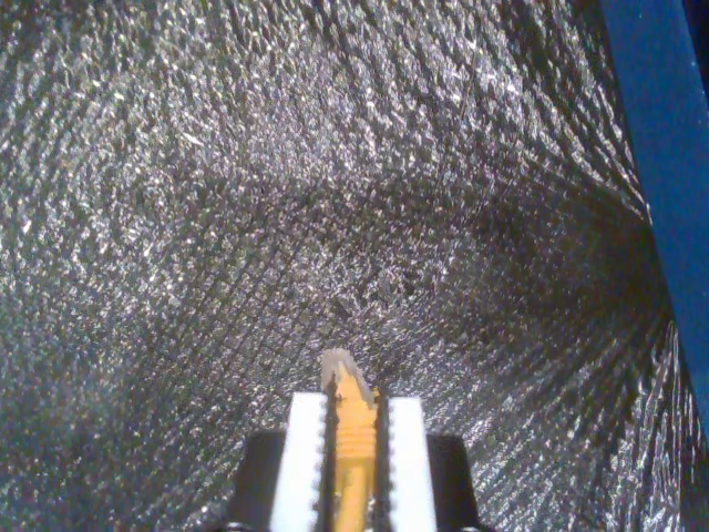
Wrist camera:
How long would a straight line from pixel <178, 154> to pixel <534, 402> be (centimetres)? Format: JSON
=> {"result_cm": 21.9}
Give the depth of pixel <625, 78> relative to the camera. (in centimetres) Format: JSON
=> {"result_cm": 36.8}
Report the depth value at pixel <534, 402>. (in centimetres) Format: JSON
=> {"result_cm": 34.7}
distance camera pixel <603, 378>
(in centimetres) Format: JSON
=> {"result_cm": 35.3}
how far away is pixel <196, 304> from pixel <625, 78>
(in centimetres) Format: JSON
=> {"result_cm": 25.7}
